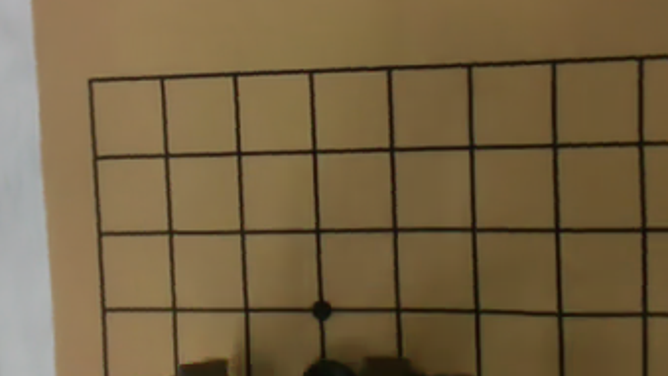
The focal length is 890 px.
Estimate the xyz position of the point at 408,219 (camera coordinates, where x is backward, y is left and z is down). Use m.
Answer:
(-0.258, -0.022, 0.009)

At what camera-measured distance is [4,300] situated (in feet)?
0.911

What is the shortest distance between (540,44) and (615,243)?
0.059 meters

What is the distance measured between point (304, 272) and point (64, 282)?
2.96 inches

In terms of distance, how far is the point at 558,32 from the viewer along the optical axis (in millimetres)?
243

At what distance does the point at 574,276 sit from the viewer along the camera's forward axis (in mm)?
254

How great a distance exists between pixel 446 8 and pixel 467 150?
40 millimetres

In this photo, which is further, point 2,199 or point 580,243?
point 2,199

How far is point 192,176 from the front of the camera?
264 millimetres

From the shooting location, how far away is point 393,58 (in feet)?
0.822

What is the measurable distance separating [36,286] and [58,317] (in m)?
0.012

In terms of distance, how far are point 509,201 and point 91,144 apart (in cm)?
12.4

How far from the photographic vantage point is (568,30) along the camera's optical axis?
0.797 feet

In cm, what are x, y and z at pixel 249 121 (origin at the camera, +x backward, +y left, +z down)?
(-25.9, 2.5, -2.0)

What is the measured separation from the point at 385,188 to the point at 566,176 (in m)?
0.050

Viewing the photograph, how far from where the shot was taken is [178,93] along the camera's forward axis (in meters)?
0.261

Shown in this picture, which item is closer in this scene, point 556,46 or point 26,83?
point 556,46

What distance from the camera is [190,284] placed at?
0.883 feet

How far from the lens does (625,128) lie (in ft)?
0.806

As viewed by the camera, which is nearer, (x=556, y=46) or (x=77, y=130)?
(x=556, y=46)

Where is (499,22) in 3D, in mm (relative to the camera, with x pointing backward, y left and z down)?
(-245, -46, -46)
